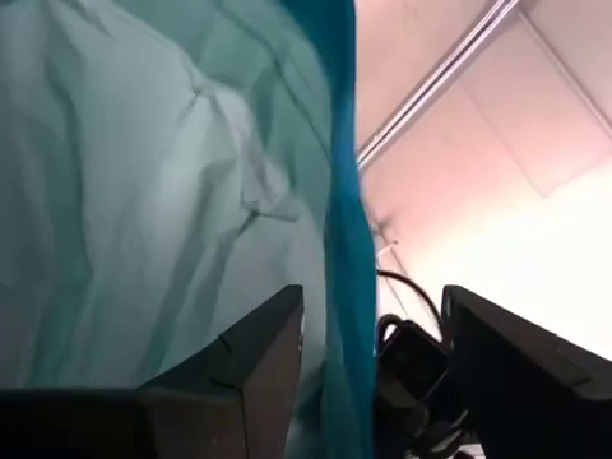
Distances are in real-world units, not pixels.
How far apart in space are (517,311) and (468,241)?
1.539 feet

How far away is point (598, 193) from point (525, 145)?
0.395 meters

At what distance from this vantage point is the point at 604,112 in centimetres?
165.2

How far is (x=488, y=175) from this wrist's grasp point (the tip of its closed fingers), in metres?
2.259

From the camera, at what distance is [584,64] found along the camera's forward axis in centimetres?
166.5

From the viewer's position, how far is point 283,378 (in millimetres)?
83

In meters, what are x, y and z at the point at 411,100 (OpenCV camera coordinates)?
(0.615, -0.753, 2.364)

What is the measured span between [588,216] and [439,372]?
193.1 centimetres

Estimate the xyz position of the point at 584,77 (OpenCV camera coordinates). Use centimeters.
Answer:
(120.2, -65.9, 167.7)

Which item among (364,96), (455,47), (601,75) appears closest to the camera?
(601,75)

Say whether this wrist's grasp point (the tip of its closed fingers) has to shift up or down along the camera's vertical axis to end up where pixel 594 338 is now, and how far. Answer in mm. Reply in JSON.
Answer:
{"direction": "down", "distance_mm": 518}

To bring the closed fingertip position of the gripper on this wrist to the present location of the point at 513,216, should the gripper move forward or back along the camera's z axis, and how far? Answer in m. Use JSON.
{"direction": "forward", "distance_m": 1.975}

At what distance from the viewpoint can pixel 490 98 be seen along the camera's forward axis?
2019mm

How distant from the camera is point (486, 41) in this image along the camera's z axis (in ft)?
6.408

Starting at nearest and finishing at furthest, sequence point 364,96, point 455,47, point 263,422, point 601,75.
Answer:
point 263,422 → point 601,75 → point 455,47 → point 364,96

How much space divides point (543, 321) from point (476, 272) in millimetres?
441

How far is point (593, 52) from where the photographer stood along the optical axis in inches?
64.18

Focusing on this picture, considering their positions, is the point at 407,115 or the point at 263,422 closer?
the point at 263,422

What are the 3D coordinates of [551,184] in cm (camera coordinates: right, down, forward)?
(118.4, -21.9, 189.1)

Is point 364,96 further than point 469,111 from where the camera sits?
Yes

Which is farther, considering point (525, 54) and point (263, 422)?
point (525, 54)

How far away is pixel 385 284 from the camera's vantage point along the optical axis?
2937 millimetres

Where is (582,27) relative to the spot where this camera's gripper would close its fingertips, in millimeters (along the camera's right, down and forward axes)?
(1145, -874, 1531)

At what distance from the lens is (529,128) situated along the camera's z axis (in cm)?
190.6

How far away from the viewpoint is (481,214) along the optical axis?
222.1 centimetres

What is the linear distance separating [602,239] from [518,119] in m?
0.687

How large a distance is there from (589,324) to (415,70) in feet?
5.324
